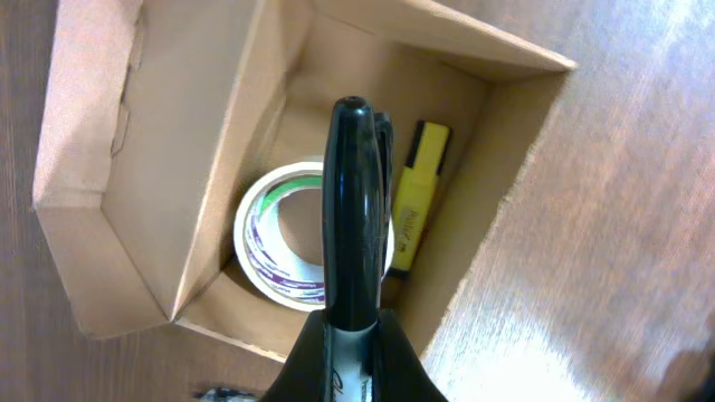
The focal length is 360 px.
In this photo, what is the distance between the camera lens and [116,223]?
24.9 cm

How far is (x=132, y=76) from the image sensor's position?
241mm

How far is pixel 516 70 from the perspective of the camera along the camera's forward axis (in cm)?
18.4

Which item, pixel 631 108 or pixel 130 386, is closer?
pixel 631 108

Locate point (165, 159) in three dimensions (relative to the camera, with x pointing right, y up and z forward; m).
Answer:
(-0.106, 0.024, 0.199)

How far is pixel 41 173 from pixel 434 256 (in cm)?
26.2

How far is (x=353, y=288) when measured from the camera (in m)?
0.08

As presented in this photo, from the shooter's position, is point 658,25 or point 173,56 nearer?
point 173,56

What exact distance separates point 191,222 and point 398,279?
157 mm

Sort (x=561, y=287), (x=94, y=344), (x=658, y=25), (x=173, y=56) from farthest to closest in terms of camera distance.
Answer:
1. (x=94, y=344)
2. (x=561, y=287)
3. (x=658, y=25)
4. (x=173, y=56)

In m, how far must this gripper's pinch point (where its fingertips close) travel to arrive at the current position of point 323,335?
0.02

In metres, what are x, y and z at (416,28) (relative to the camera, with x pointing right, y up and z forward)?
(0.030, 0.091, 0.189)

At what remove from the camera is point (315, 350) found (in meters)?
0.07

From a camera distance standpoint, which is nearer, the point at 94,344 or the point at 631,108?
the point at 631,108

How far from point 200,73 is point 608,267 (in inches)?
12.20

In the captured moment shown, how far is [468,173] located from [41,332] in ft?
1.26

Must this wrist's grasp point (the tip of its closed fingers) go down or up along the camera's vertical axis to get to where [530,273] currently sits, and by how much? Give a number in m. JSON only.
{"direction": "down", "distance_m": 0.021}

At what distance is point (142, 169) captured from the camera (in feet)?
0.72

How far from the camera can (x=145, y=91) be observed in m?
0.22

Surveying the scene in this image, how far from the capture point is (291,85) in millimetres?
248

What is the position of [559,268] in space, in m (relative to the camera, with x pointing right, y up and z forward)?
(0.156, -0.051, 0.279)

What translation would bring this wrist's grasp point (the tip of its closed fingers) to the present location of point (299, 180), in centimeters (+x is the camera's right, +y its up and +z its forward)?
(-3.1, 4.6, 10.5)

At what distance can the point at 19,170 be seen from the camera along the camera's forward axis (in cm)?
27.8

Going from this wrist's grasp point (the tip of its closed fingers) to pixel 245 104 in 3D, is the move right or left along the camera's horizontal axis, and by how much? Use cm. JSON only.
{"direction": "left", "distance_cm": 5.4}

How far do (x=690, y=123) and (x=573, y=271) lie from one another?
129 mm

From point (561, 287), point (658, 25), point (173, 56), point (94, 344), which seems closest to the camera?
point (173, 56)

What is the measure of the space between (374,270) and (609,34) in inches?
10.01
